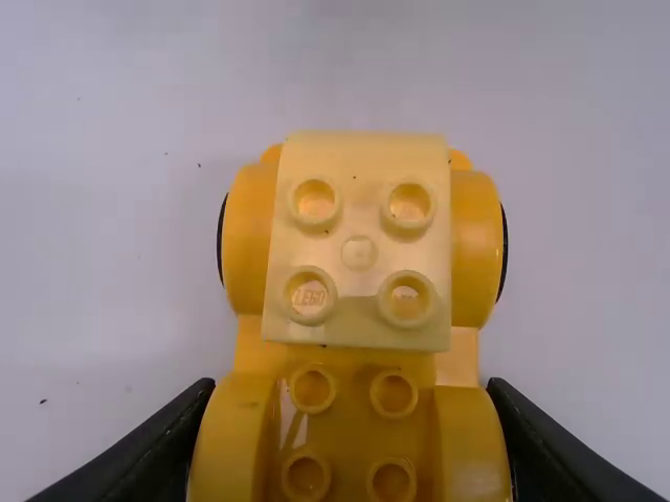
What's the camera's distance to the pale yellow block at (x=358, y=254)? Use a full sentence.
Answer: From the viewpoint of this photo, the pale yellow block at (x=358, y=254) is 7.0 cm away.
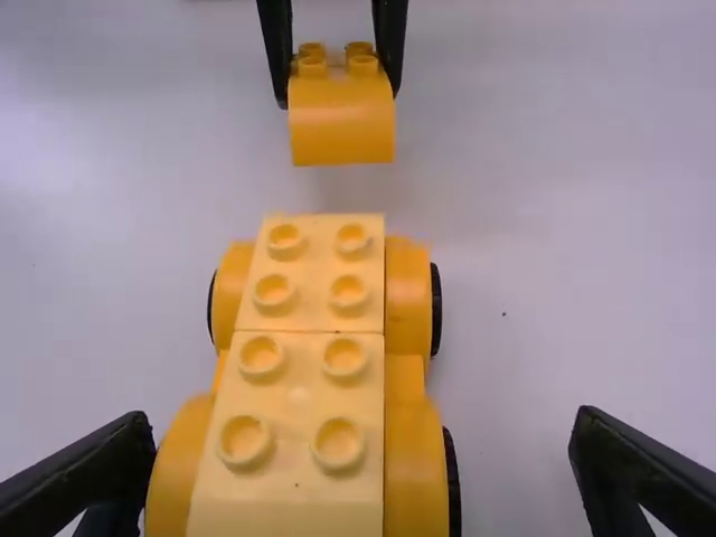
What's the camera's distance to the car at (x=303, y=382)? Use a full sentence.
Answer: From the viewpoint of this photo, the car at (x=303, y=382) is 8.2 cm away.
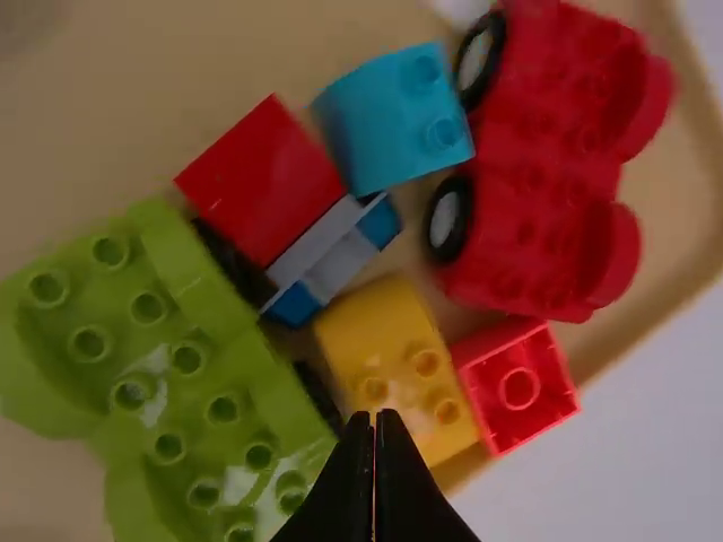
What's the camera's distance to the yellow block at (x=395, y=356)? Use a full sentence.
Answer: From the viewpoint of this photo, the yellow block at (x=395, y=356) is 12.7 cm away.
